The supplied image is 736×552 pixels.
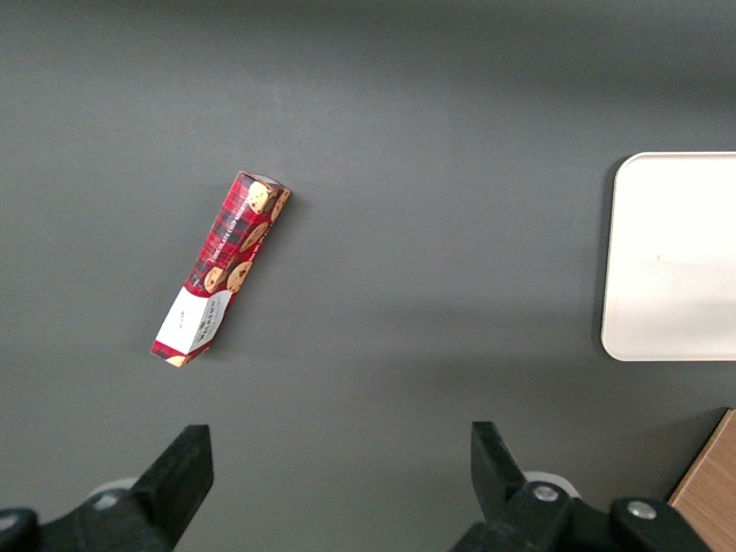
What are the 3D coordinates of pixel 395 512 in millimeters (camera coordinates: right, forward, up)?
(33, 620, -322)

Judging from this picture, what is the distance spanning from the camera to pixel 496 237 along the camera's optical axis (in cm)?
54.6

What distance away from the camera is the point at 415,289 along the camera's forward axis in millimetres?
555

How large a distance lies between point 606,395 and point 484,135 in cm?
37.4

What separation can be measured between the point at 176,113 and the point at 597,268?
540 mm

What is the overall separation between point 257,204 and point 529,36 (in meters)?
0.360

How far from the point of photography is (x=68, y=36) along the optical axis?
0.491m

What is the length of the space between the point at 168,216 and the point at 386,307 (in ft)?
0.936

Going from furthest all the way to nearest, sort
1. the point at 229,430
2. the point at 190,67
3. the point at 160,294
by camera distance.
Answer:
the point at 229,430 > the point at 160,294 > the point at 190,67

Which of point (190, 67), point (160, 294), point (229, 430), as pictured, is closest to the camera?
point (190, 67)

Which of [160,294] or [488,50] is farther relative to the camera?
[160,294]

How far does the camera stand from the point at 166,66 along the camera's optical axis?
1.641 ft

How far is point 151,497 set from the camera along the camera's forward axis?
0.103 metres

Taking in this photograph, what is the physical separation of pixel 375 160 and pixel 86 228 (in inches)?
13.96

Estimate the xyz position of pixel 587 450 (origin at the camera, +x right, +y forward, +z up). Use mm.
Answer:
(294, 604, -229)

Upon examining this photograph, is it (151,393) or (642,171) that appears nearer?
(642,171)

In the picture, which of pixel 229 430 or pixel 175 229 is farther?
pixel 229 430

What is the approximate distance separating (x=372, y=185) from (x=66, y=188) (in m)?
0.360

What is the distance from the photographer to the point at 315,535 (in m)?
0.626

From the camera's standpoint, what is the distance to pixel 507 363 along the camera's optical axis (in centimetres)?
57.6

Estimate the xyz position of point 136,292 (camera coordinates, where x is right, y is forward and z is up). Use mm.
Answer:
(-290, 548, -13)

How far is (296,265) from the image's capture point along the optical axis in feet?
1.797

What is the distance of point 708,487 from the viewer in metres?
0.571
